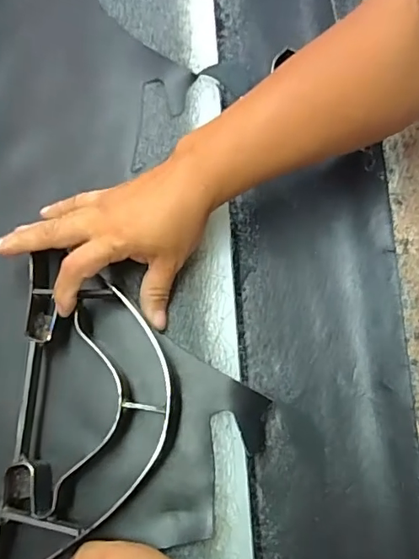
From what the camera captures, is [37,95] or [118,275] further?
[37,95]

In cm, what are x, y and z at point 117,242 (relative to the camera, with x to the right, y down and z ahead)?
(-6.7, -2.7, 37.8)

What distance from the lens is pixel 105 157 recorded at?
0.471m

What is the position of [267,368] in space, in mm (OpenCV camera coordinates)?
(51, 79, 435)

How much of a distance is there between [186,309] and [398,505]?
232 mm

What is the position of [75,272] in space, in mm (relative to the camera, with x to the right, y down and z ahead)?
(-96, -4, 371)

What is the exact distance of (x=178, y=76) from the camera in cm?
47.4

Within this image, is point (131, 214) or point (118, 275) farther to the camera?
point (118, 275)

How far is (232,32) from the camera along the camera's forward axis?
532mm

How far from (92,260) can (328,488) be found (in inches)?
10.22

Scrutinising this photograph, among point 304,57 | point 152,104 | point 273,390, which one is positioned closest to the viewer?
point 304,57

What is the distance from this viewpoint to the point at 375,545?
0.376 meters

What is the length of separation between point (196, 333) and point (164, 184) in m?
0.121

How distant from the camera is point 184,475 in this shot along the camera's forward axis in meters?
0.384

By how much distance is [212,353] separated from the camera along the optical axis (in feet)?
1.343

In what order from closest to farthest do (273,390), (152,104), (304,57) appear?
(304,57)
(273,390)
(152,104)

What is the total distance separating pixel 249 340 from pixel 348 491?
150 millimetres

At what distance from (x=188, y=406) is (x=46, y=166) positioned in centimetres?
25.3

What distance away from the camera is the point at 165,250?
387 millimetres

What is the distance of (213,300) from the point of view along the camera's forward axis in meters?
0.422

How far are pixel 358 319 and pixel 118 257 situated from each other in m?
0.209

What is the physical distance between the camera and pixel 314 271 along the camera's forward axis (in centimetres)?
45.3

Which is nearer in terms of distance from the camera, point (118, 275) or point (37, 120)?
point (118, 275)
